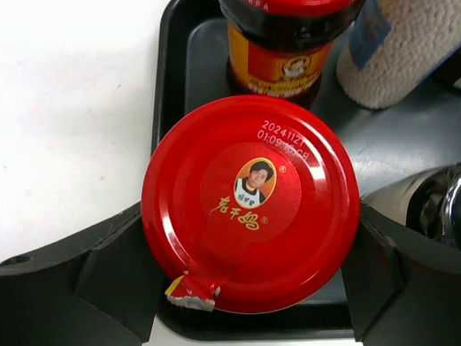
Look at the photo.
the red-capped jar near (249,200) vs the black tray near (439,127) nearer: the red-capped jar
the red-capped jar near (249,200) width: 6.5 centimetres
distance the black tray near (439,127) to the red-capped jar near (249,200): 21.0 centimetres
